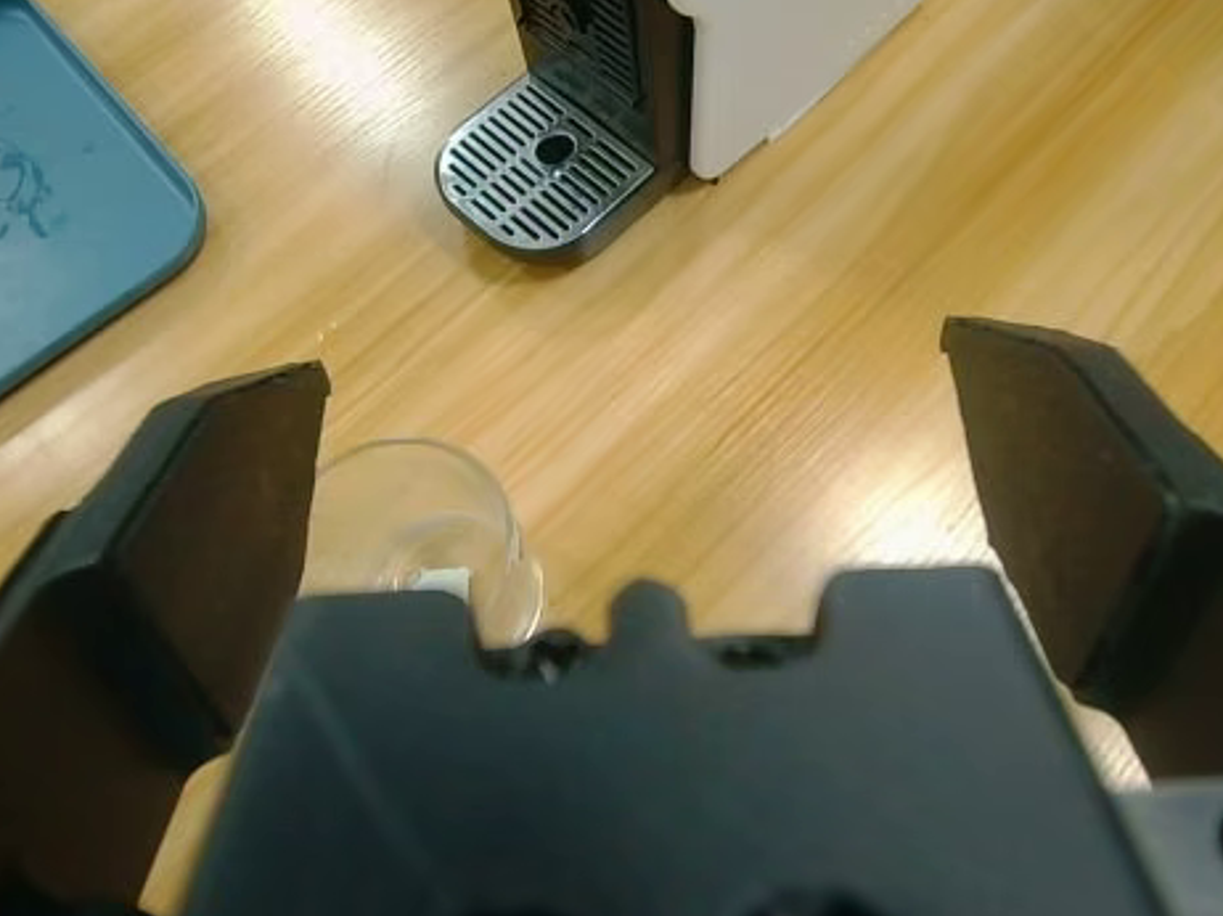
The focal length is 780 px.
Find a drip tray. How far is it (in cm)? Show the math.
Pixel: (533, 173)
Edge pixels: (468, 123), (612, 231)
Size in the image = √((612 - 468)² + (231 - 123)²) = 180 px
Real size ≈ 8.6 cm
Distance = focal length × real size / size in the image = 780 × 8.6 / 180 = 37.3 cm
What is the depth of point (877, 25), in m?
0.386
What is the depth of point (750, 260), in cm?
35.9
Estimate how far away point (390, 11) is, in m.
0.422
